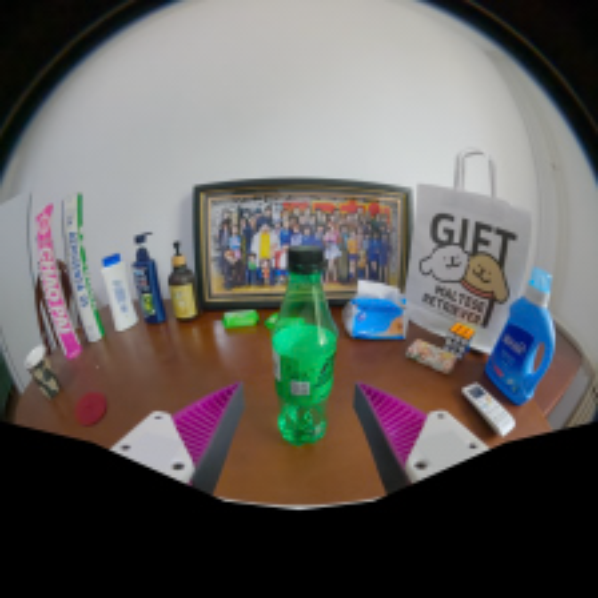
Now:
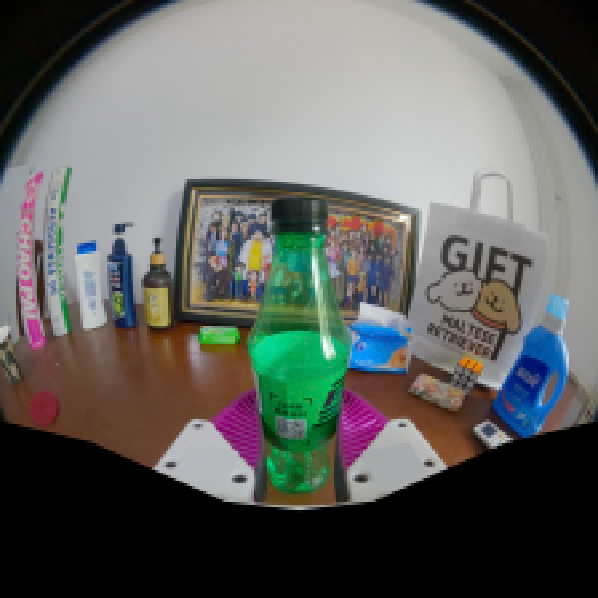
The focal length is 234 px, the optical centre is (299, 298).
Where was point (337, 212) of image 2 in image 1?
[334, 199]
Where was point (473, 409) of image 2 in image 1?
[465, 371]
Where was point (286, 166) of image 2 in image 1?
[283, 161]
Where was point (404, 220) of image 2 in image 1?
[397, 199]
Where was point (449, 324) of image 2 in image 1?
[442, 293]
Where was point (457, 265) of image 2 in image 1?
[446, 240]
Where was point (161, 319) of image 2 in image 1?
[188, 311]
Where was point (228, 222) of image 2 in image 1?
[237, 219]
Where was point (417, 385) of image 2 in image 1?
[412, 350]
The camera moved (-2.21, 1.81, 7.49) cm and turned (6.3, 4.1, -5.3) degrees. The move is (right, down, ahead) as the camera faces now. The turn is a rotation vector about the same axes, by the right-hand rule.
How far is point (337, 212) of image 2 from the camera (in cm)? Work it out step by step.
Same point in image 1: (334, 199)
Lens distortion: too large to triangulate
Estimated depth ≈ 54.9 cm
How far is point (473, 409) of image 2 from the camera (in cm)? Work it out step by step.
Same point in image 1: (465, 371)
Lens distortion: too large to triangulate
Estimated depth ≈ 29.4 cm
